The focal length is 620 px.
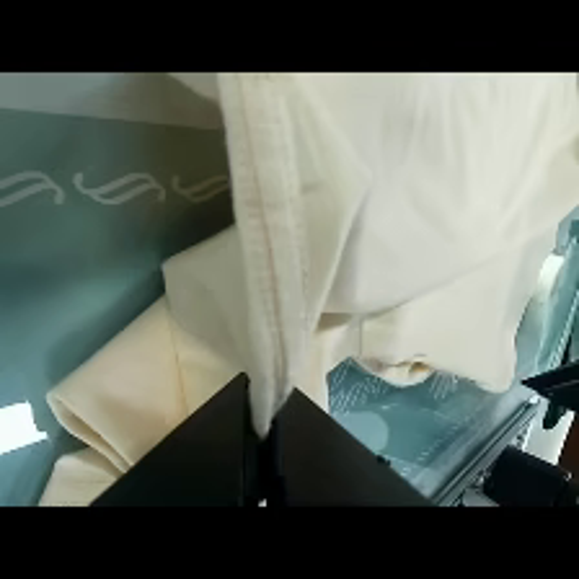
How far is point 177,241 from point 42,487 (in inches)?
3.37

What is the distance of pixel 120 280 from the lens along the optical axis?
7.35 inches

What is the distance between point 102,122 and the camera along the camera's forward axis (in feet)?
0.54

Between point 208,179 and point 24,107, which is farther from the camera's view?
point 208,179

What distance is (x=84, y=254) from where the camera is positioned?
0.17 m

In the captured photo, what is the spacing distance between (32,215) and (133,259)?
0.04 m

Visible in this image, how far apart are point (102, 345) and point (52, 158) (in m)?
0.06

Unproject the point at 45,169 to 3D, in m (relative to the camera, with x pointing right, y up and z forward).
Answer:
(-0.057, 0.033, 0.157)

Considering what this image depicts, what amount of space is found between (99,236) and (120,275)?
0.01 m

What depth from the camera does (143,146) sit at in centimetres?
17.9

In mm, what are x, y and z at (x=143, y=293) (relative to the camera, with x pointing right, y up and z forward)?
(-40, 2, 195)

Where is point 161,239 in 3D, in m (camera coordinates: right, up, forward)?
(-0.034, 0.019, 0.195)

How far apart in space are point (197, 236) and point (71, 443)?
0.251 ft

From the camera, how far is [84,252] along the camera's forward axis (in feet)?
0.57

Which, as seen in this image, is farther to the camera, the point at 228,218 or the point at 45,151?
the point at 228,218

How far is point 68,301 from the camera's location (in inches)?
6.86

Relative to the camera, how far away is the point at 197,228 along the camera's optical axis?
206 mm

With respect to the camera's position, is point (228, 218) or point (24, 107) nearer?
point (24, 107)

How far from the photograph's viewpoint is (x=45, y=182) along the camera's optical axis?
158 millimetres

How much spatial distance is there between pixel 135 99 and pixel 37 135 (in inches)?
1.24

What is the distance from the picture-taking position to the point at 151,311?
194 millimetres
